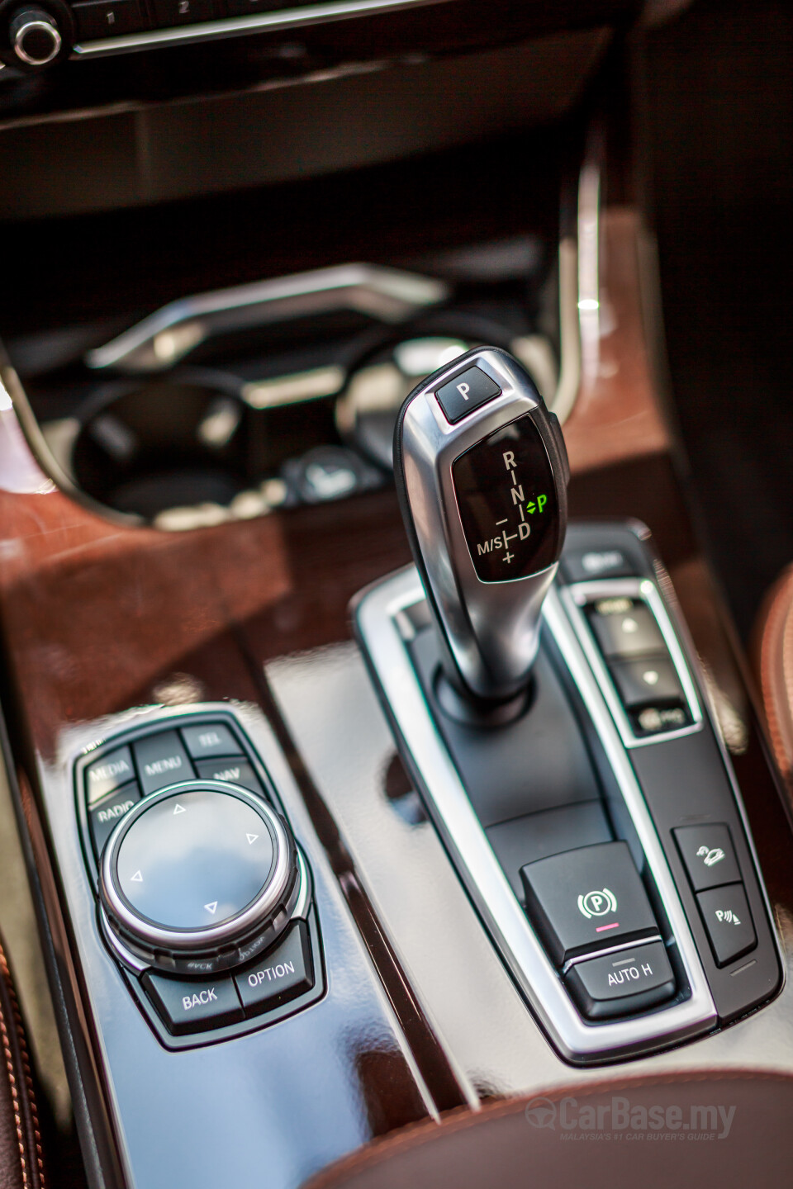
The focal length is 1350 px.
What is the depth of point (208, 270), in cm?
59.9
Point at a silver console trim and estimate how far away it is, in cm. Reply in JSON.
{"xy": [484, 859], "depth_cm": 44.0}
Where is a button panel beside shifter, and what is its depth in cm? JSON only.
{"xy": [199, 878], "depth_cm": 40.9}
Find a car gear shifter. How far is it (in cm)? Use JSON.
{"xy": [483, 515], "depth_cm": 38.1}
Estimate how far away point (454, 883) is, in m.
0.440
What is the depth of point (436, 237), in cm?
61.6
